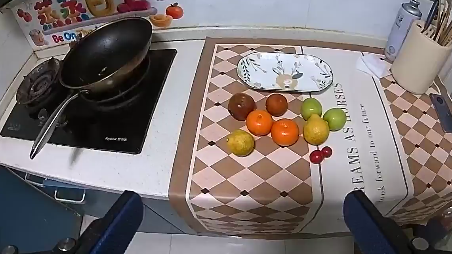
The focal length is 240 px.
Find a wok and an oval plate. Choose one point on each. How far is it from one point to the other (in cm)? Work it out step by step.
Wok: pixel (106, 55), depth ≈ 68.8 cm
Oval plate: pixel (285, 72), depth ≈ 69.6 cm
Difference across the image ≈ 57.4 cm
Depth difference = 69.6 - 68.8 = 0.8 cm
Straight-line distance = sqrt(difference across the image^2 + depth difference^2) = sqrt(57.4^2 + 0.8^2) = 57.4 cm
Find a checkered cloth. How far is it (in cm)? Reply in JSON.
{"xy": [261, 189], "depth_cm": 49.8}
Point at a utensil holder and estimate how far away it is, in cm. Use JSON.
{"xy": [421, 59], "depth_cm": 55.7}
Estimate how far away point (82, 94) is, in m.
0.572
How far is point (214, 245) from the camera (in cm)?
111.3
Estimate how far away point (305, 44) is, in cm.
79.1
